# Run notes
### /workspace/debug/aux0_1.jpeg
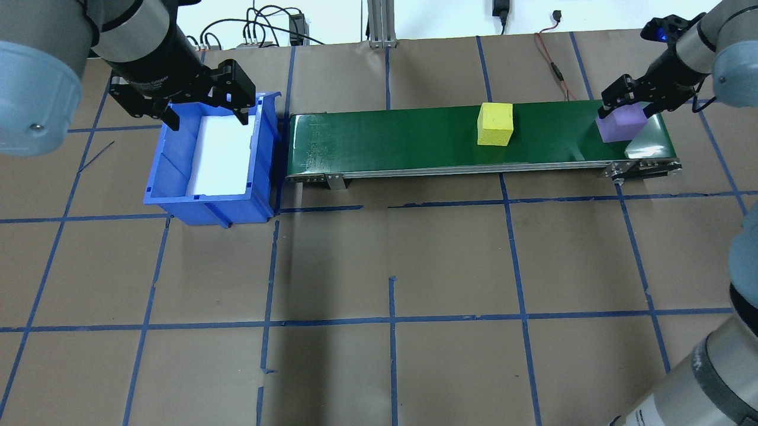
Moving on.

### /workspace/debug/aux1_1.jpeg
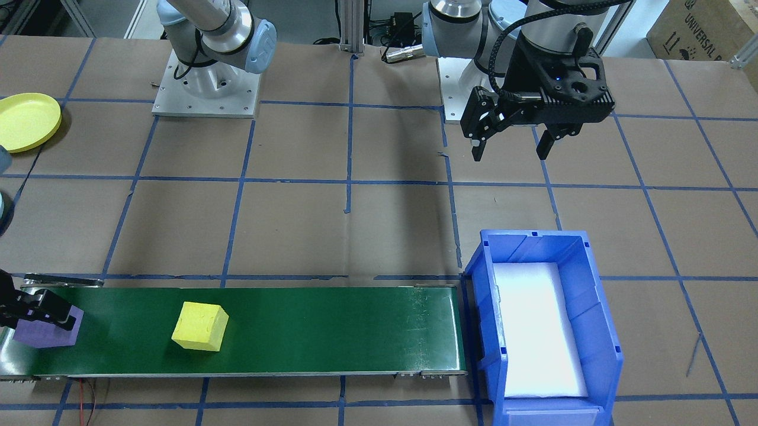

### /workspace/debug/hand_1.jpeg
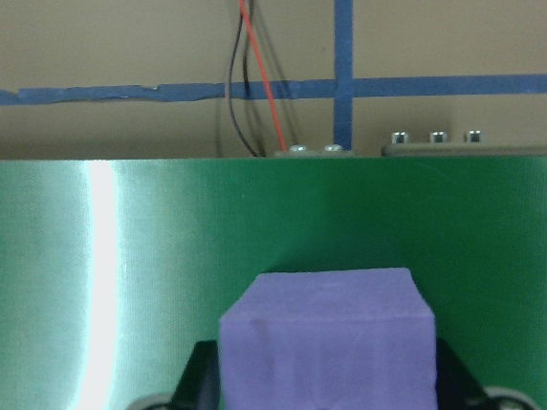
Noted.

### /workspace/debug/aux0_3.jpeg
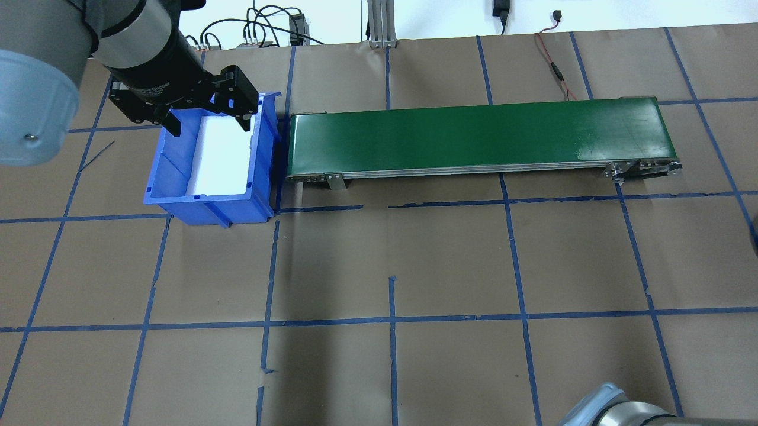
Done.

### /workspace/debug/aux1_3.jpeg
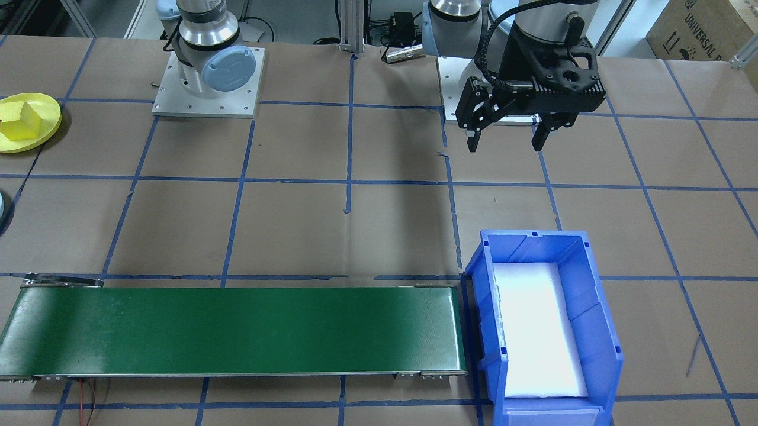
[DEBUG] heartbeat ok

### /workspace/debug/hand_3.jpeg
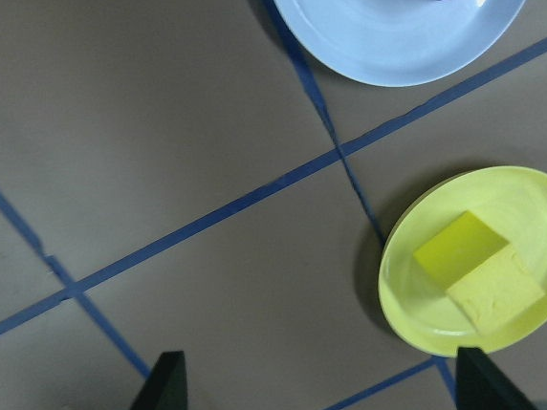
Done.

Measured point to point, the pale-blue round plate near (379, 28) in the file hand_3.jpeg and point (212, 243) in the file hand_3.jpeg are 207 mm apart.
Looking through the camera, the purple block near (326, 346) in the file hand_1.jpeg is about 133 mm away.
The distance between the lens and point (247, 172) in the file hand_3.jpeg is 343 mm.
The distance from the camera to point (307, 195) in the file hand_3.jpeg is 354 mm.
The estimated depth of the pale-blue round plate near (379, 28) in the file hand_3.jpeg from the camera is 305 mm.
